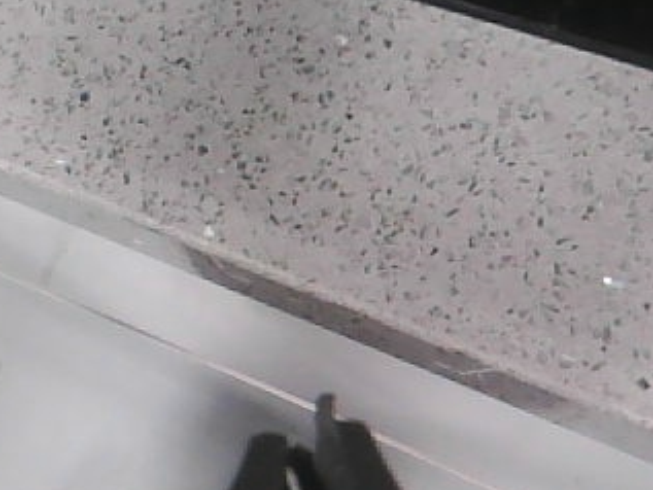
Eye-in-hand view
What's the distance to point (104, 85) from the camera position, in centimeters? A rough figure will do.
28 centimeters
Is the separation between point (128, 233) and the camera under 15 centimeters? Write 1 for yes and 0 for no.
0
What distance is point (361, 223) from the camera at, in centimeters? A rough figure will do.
26 centimeters
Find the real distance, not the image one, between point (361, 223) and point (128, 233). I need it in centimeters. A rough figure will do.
7 centimeters
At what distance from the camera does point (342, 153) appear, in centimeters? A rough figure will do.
27 centimeters
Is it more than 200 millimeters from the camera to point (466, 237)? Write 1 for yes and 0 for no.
1
